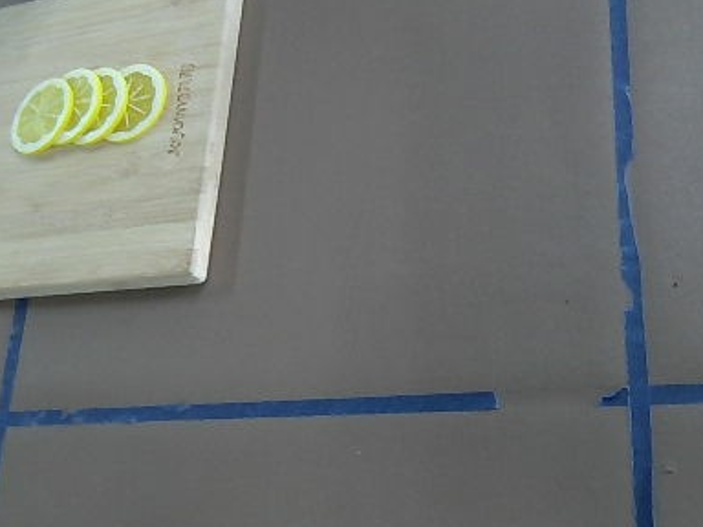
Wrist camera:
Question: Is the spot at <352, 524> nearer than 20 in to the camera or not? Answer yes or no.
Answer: yes

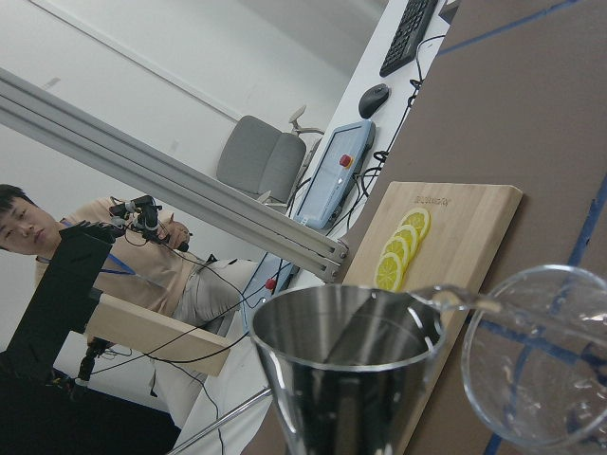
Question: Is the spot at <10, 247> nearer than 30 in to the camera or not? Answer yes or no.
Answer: no

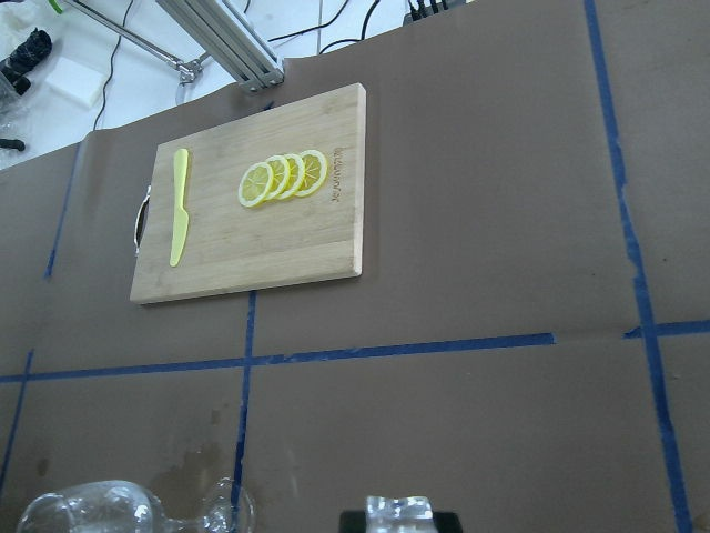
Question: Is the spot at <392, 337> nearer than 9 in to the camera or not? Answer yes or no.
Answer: no

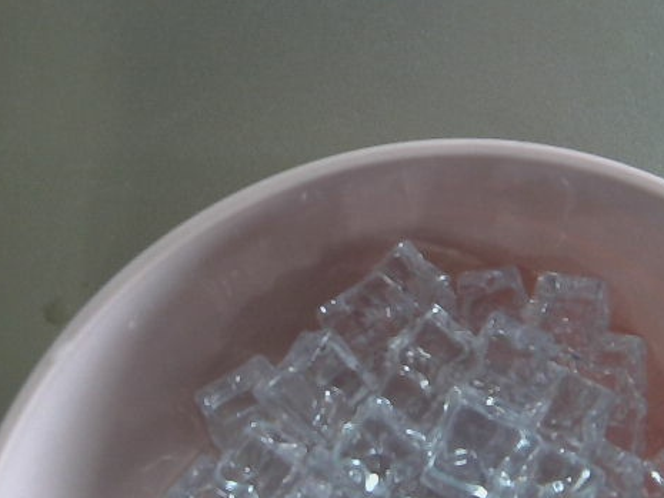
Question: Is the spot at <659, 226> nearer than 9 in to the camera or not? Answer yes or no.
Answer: yes

